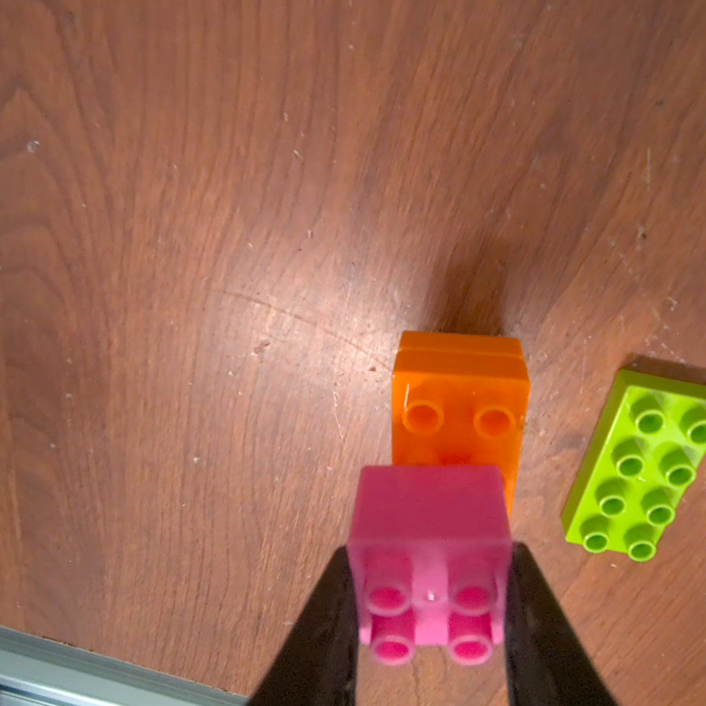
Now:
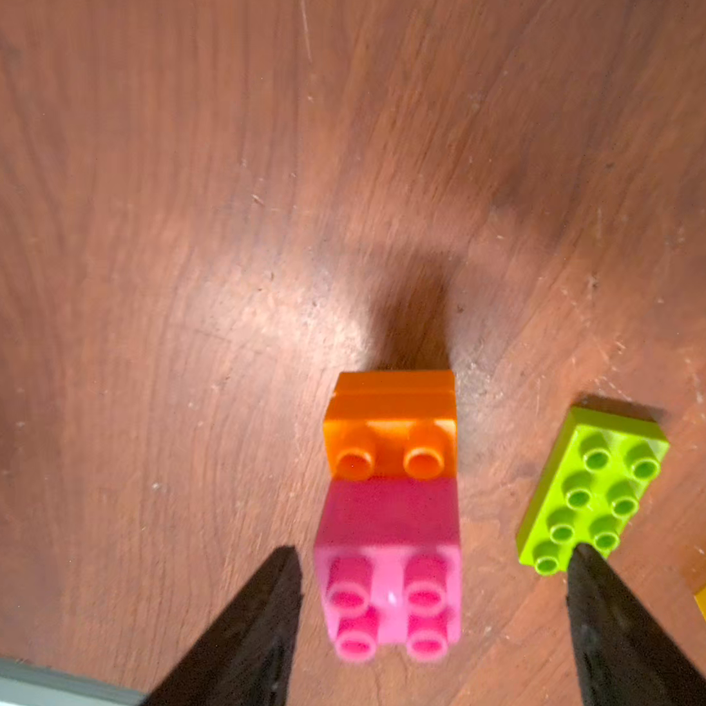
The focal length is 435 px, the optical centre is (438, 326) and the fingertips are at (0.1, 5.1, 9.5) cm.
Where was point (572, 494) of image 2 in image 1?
[623, 461]
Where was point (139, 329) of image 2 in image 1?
[182, 295]
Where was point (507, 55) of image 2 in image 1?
out of view
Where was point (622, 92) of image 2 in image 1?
[673, 21]
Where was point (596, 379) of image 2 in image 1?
[646, 338]
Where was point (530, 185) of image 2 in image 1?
[575, 127]
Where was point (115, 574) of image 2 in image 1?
[156, 553]
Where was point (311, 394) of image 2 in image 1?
[350, 360]
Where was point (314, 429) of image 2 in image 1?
[354, 398]
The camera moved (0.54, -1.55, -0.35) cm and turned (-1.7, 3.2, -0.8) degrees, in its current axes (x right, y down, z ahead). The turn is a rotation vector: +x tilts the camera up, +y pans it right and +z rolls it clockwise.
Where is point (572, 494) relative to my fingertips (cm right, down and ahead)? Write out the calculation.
In image 1: (623, 461)
Lens distortion: small
Without the rotation = (623, 461) rotated by (1.7, -3.2, 0.8) degrees = (592, 447)
Disparity in y = 447 - 494 = -47 px
Pixels from centre = 447 - 326 = 121 px
Depth = (focal length · move down - pixels from centre · move ahead) / disparity = (435 · (-1.55) - 121 · (-0.35)) / (-47) = (-674.25 - (-42.35)) / (-47) = -631.9 / (-47) = 13.4 cm
Right of the camera ≈ 4.1 cm
Down from the camera ≈ 4.8 cm
From the fingertips = (right, down, depth) - fingertips = (4.1, 4.8, 13.4) - (0.1, 5.1, 9.5) = (4.0, -0.3, 3.9) cm
Would closing now pinch that exact spot? no
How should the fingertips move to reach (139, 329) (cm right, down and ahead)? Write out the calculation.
In image 1: (182, 295)
Lens distortion: small
Without the rotation = (182, 295) rotated by (1.7, -3.2, 0.8) degrees = (148, 277)
Disparity in y = 277 - 329 = -52 px
Pixels from centre = 277 - 326 = -49 px
Depth = (focal length · move down - pixels from centre · move ahead) / disparity = (435 · (-1.55) - (-49) · (-0.35)) / (-52) = (-674.25 - 17.15) / (-52) = -691.4 / (-52) = 13.3 cm
Right of the camera = (x - centre x) · depth / focal length = (139 - 438) · 13.3 / 435 = -9.1 cm
Down from the camera = (y - centre y) · depth / focal length = (329 - 326) · 13.3 / 435 = 0.1 cm
From the fingertips = (right, down, depth) - fingertips = (-9.1, 0.1, 13.3) - (0.1, 5.1, 9.5) = (-9.2, -5.0, 3.8) cm
Would closing now pinch that exact spot? no
